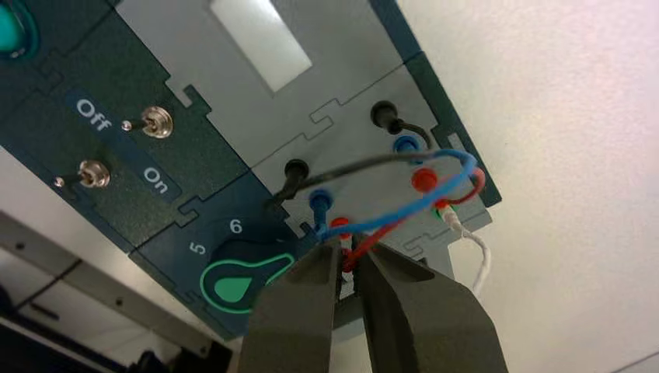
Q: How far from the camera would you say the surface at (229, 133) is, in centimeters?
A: The camera is 17.8cm from the surface at (229, 133).
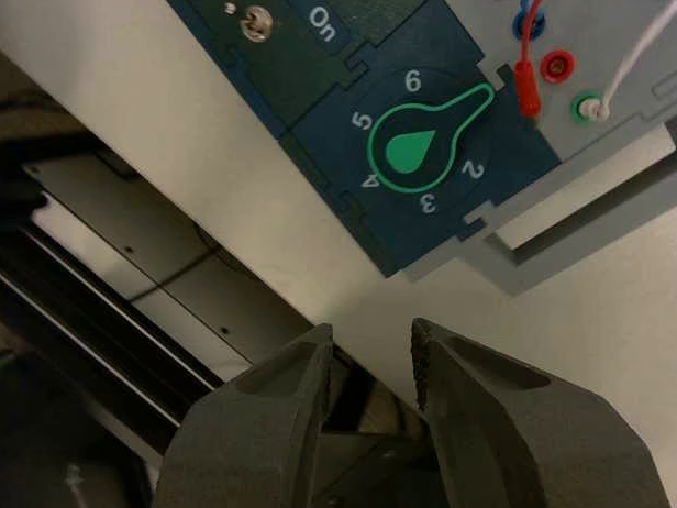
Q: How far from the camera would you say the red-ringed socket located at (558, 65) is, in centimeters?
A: The camera is 20.7cm from the red-ringed socket located at (558, 65).
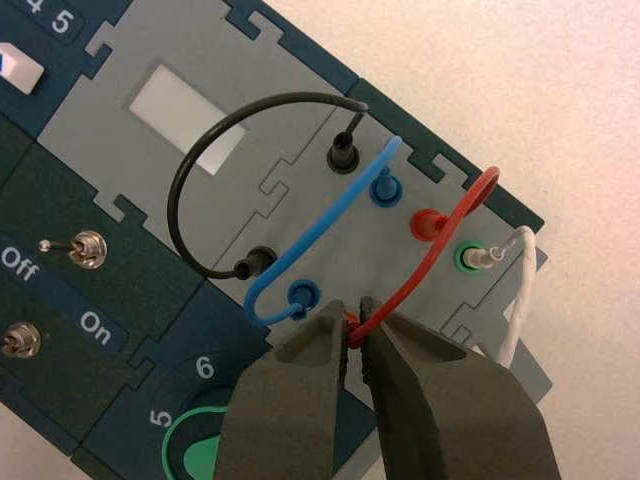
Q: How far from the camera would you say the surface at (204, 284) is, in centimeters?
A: The camera is 18.8cm from the surface at (204, 284).
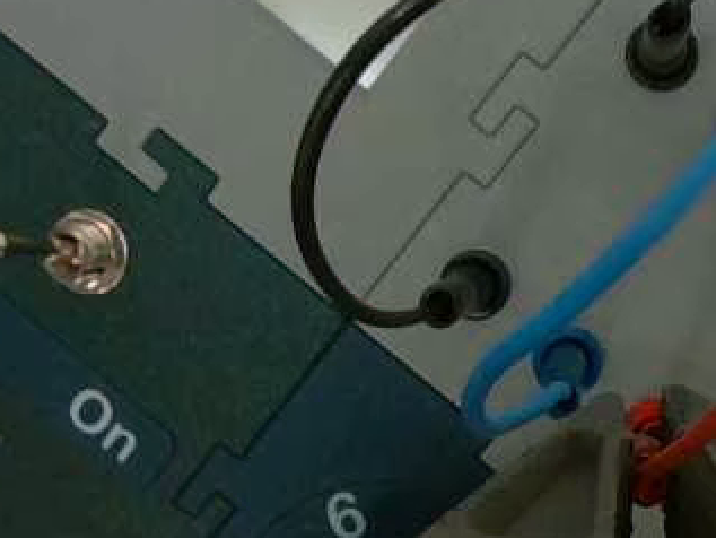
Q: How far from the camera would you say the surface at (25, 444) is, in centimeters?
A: The camera is 21.8cm from the surface at (25, 444).
